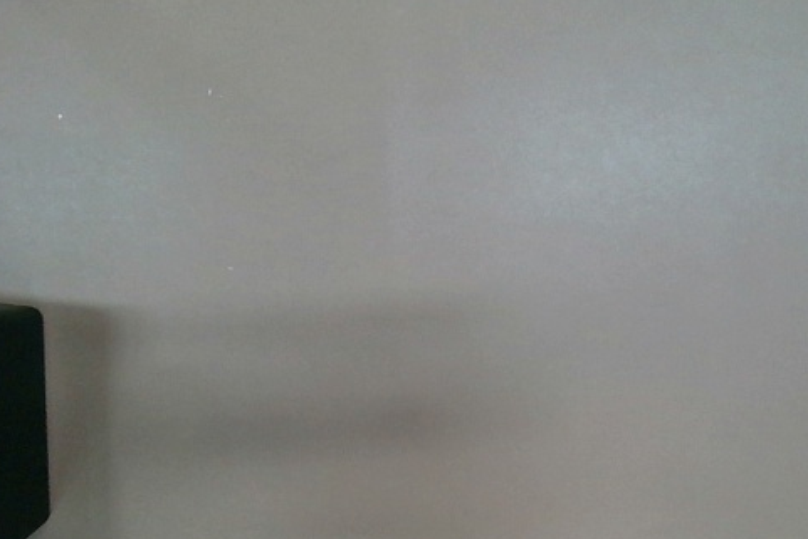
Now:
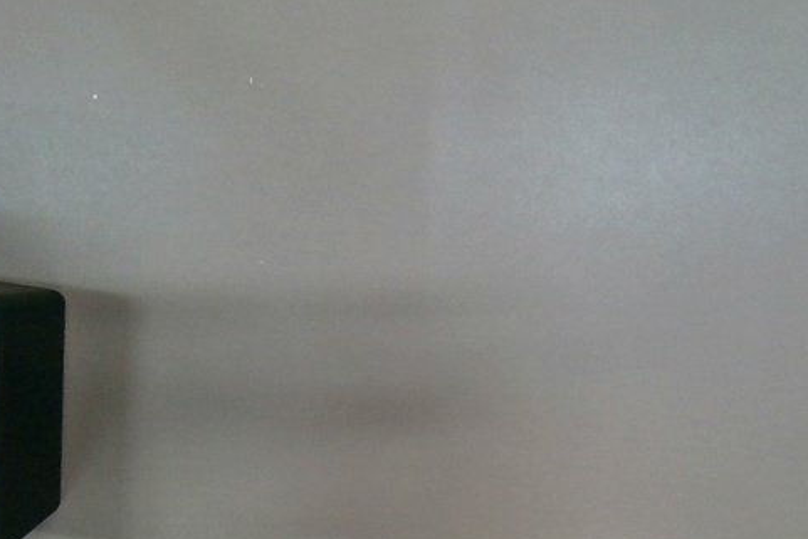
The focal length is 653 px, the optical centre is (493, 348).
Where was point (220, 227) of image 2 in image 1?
[189, 237]
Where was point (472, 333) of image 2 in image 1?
[441, 326]
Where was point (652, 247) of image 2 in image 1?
[611, 232]
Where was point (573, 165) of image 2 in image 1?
[528, 156]
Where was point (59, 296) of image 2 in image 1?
[37, 312]
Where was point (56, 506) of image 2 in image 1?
[45, 518]
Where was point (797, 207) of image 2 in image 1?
[750, 185]
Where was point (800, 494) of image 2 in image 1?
[773, 468]
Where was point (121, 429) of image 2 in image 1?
[105, 439]
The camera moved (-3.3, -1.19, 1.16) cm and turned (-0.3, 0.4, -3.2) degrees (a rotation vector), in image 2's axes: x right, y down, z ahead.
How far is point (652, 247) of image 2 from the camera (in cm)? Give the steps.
Match in image 1: (611, 232)
Lens distortion: small
Without the rotation = (611, 232) rotated by (0.3, -0.4, 3.2) degrees = (613, 235)
Shift in x = 613 - 652 = -39 px
Pixels from centre = 613 - 493 = 120 px
Depth = (focal length * move right - pixels from centre * move ahead) / shift = (653 * (-3.3) - 120 * 1.16) / (-39) = (-2154.9 - 139.2) / (-39) = -2294.1 / (-39) = 58.8 cm
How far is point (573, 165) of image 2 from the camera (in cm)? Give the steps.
Match in image 1: (528, 156)
Lens distortion: small
Without the rotation = (528, 156) rotated by (0.3, -0.4, 3.2) degrees = (534, 154)
Shift in x = 534 - 573 = -39 px
Pixels from centre = 534 - 493 = 41 px
Depth = (focal length * move right - pixels from centre * move ahead) / shift = (653 * (-3.3) - 41 * 1.16) / (-39) = (-2154.9 - 47.56) / (-39) = -2202.46 / (-39) = 56.5 cm
